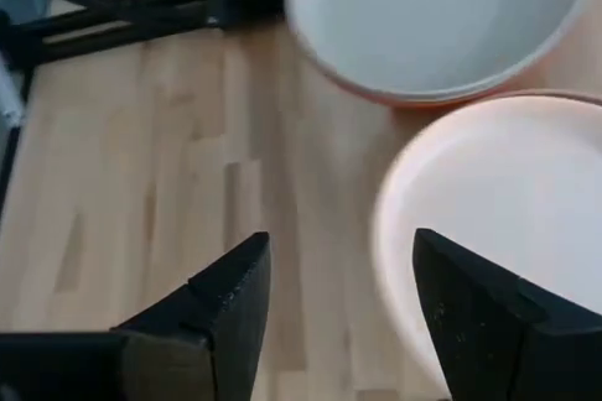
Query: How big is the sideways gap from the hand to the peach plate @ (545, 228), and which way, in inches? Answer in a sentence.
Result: The lateral move that lines the hand up with the peach plate @ (545, 228) is 5.1 inches right.
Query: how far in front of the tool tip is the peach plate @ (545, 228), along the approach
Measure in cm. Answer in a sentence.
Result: Depth-wise, along the approach, the peach plate @ (545, 228) lies in front of the fingers by 11.3 centimetres.
